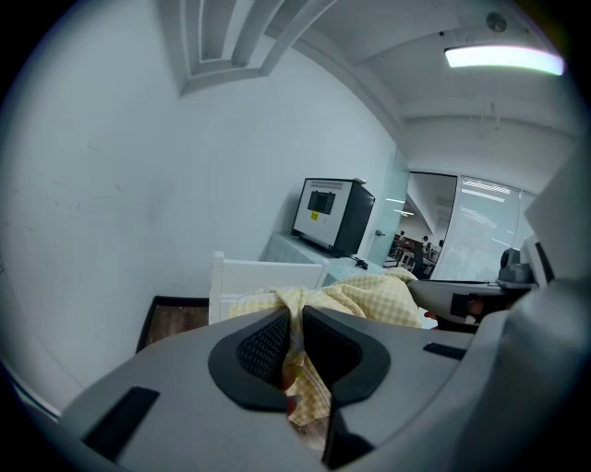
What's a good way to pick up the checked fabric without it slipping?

Pinch a gathered fold firmly, then lift slowly

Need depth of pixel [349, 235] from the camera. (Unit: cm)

Roughly 87.1 cm from the viewpoint.

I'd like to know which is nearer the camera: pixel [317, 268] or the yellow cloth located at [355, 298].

the yellow cloth located at [355, 298]

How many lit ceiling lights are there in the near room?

One

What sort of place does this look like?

An indoor office or lab room

